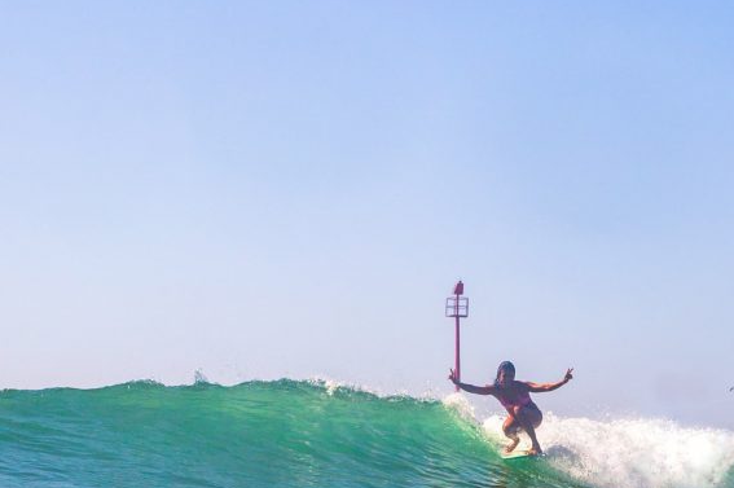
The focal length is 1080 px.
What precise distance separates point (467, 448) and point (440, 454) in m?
0.91

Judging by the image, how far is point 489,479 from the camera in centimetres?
1382

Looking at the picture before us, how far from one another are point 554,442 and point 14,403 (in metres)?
8.00

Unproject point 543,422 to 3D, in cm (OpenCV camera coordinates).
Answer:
(290, 294, 1752)

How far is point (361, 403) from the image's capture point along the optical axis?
59.8ft

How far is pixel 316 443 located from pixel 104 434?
2897mm

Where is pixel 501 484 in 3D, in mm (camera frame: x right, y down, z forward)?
(1703, 3047, 13425)

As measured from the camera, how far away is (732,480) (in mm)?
15057

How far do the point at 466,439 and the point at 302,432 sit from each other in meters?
2.71

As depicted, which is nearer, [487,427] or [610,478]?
[610,478]

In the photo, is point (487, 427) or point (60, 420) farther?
point (487, 427)

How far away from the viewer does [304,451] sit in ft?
47.2

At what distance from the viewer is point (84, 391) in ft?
55.5

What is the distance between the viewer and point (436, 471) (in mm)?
13933

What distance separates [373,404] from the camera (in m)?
18.1

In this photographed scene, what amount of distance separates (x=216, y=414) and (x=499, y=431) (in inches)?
178

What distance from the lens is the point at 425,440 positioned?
631 inches

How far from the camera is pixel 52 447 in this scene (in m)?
12.9

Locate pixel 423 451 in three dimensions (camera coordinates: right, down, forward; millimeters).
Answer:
(820, 2983, 15312)

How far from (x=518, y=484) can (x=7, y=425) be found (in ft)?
21.7
